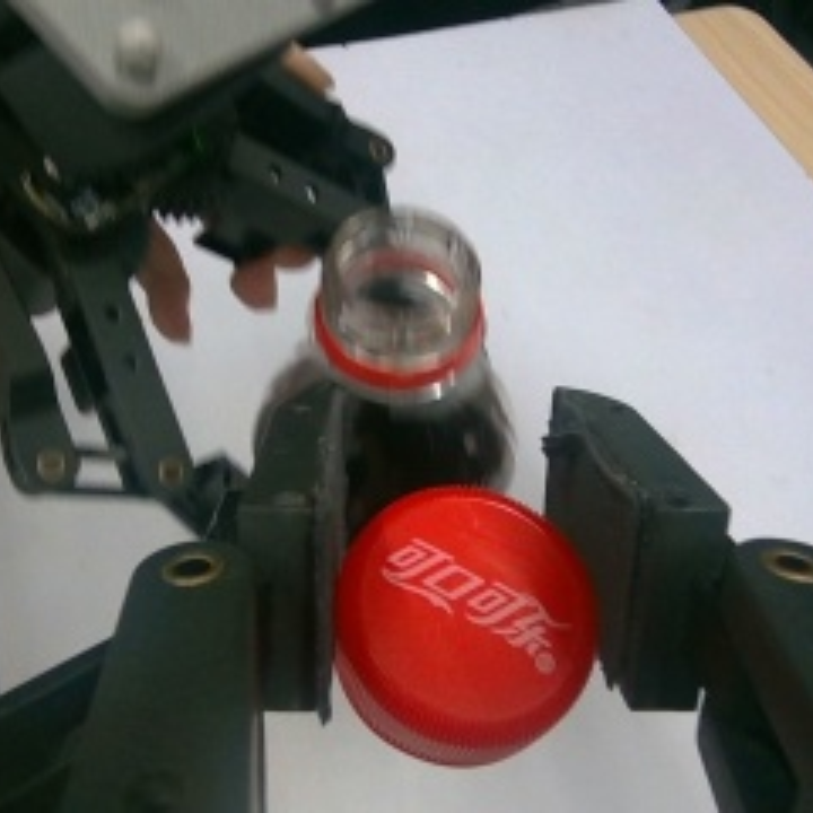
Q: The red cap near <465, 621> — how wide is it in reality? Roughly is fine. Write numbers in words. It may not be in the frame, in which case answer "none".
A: twenty-six millimetres
